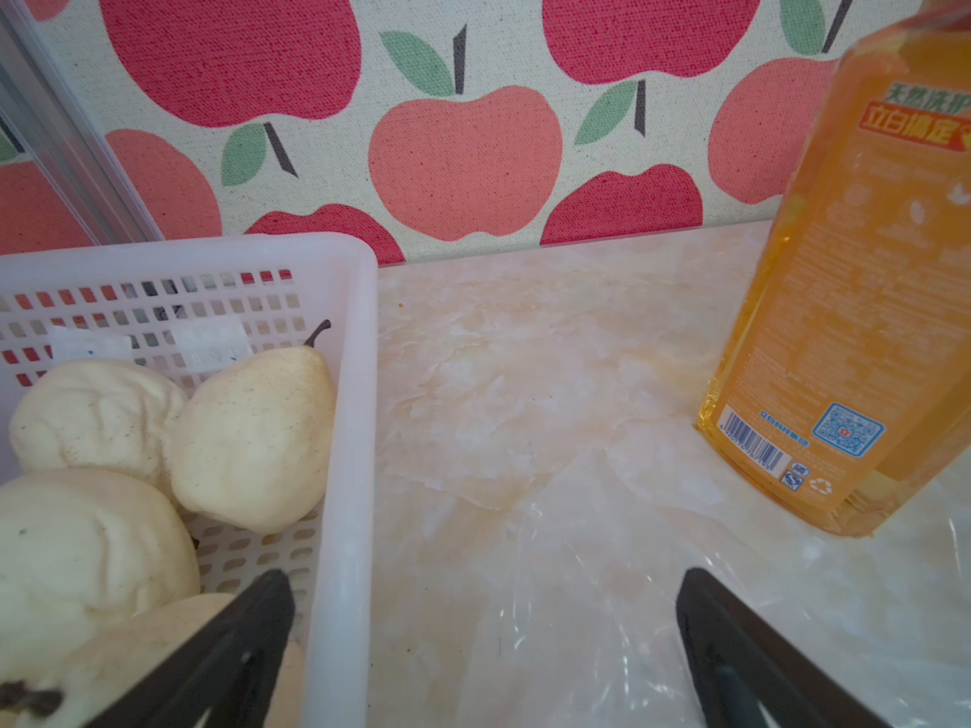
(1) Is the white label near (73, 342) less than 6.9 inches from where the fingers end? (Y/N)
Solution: N
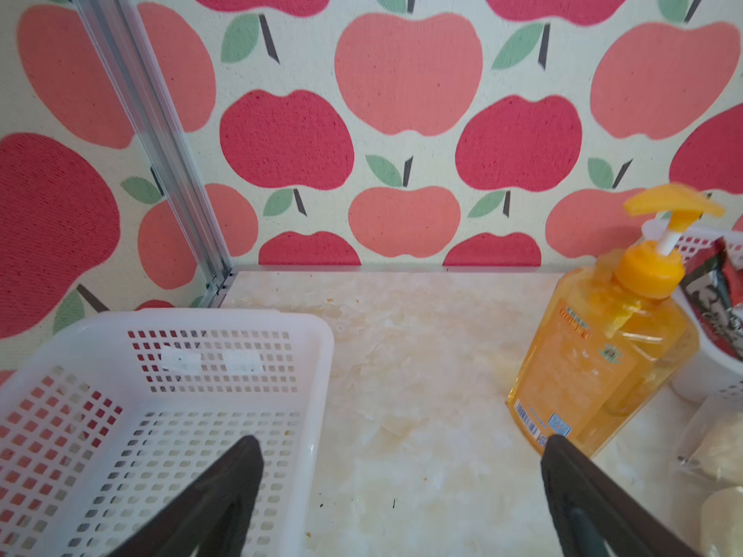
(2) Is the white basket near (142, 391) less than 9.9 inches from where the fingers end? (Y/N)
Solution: N
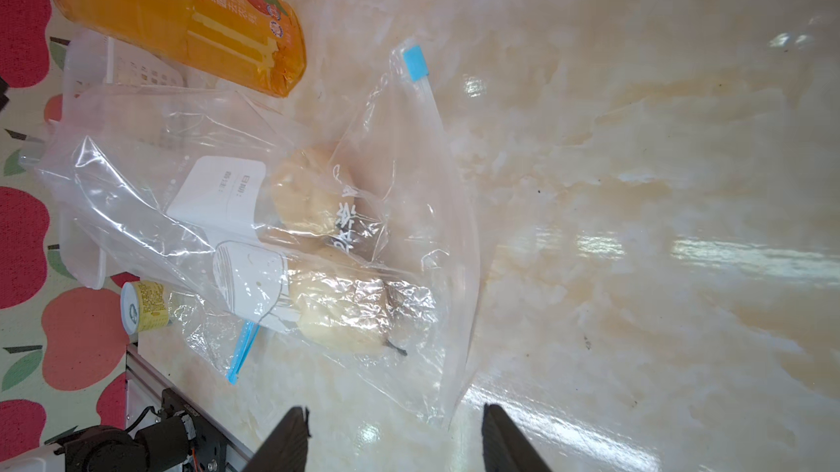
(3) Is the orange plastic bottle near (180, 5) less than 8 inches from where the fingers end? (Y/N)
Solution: N
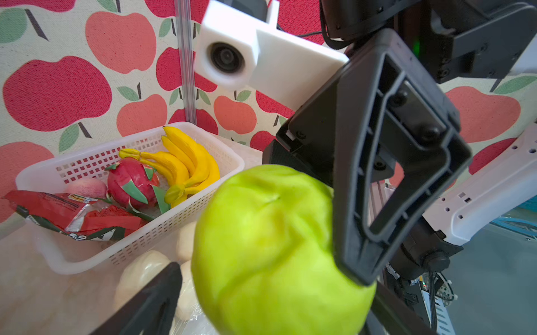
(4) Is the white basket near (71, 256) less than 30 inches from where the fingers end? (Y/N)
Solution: Y
